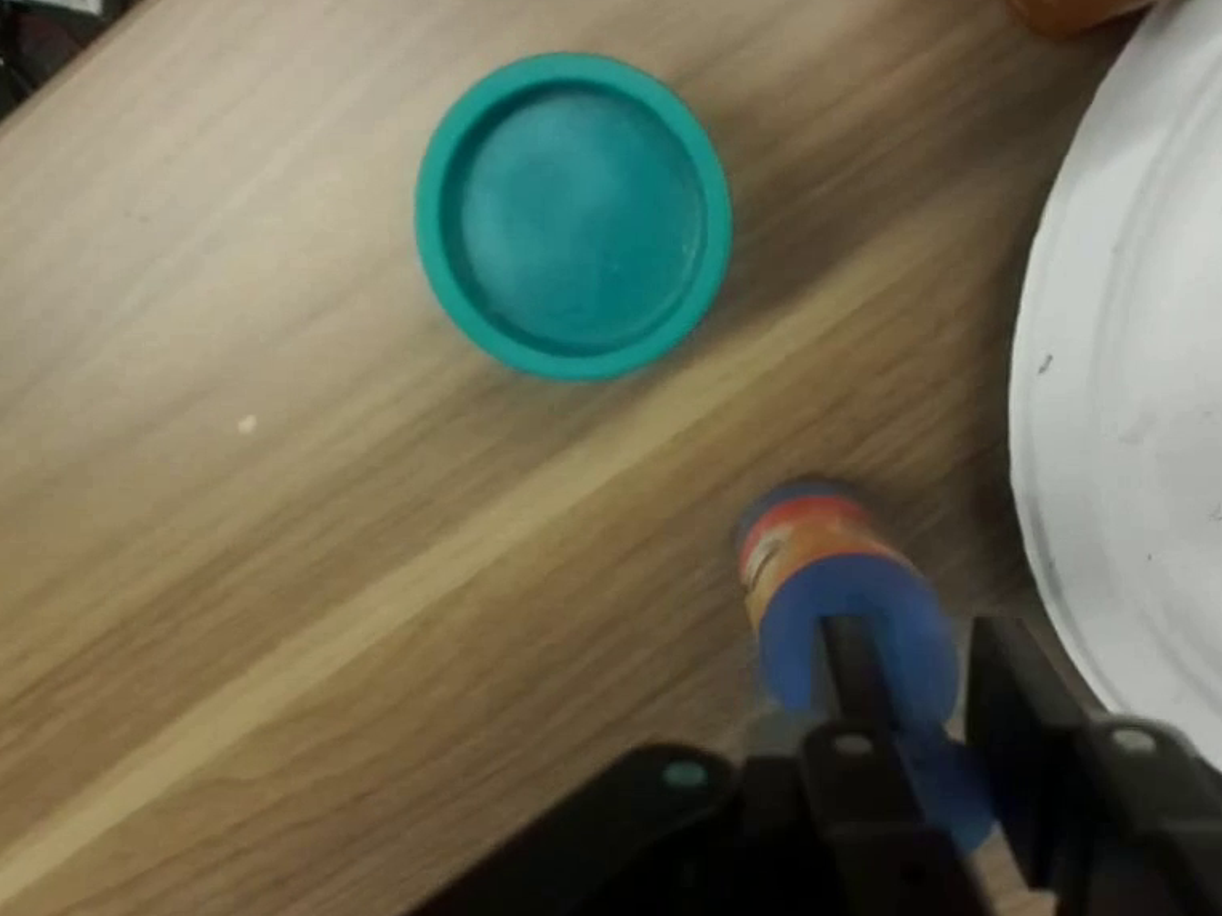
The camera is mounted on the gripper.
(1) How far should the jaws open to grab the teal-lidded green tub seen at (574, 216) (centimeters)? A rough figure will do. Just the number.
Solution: 5
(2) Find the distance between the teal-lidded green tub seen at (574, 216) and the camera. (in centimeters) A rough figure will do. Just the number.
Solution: 19
